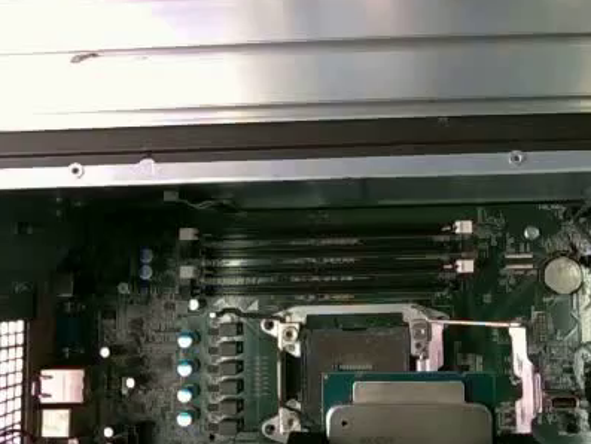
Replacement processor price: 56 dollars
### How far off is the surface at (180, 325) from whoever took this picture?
33.7 centimetres

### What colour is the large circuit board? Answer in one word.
Green

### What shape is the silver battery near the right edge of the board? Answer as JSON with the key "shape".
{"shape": "round"}

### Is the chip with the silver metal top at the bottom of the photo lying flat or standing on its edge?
lying flat

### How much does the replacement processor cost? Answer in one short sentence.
The replacement processor costs 56 dollars.

